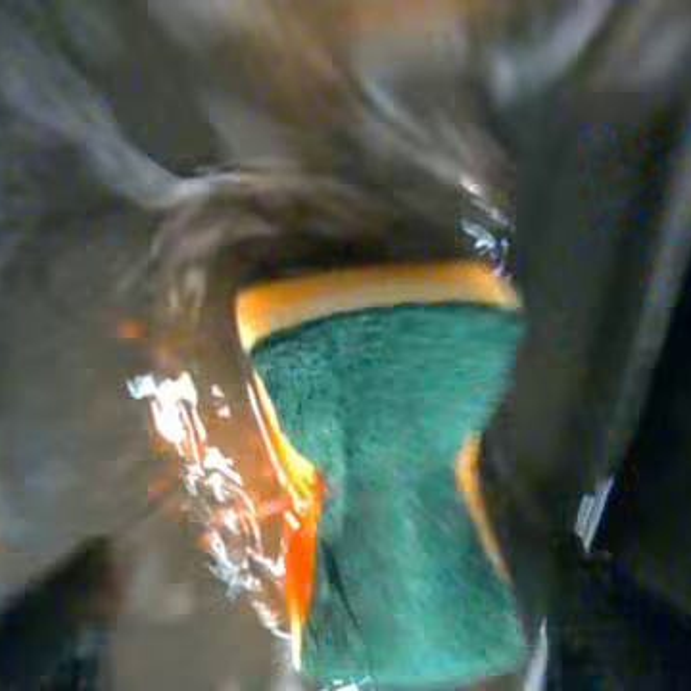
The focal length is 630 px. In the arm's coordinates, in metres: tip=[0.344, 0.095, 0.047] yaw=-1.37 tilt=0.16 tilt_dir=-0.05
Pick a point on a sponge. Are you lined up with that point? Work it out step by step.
Sponge: pixel (388, 478)
Where the gripper would land: (325, 482)
Offset right in the picture ≈ 0.012 m
Offset up in the picture ≈ 0.001 m
Picture right, in the arm's axes = (cos(yaw), sin(yaw)) = (cos(-1.37), sin(-1.37)) = (0.199, -0.980)
Picture up, in the arm's axes = (-sin(yaw), cos(yaw)) = (0.980, 0.199)
Move = offset right * picture right + offset up * picture up = 0.012 * (0.199, -0.980) + 0.001 * (0.980, 0.199) = (0.003, -0.012) m
Goal = tip + move = (0.344, 0.095) + (0.003, -0.012) = (0.347, 0.083) m
Length of the move = sqrt(0.003^2 + (-0.012)^2) = 0.012 m
Lined up (within 0.02 m)? 0.012 < 0.02, so yes
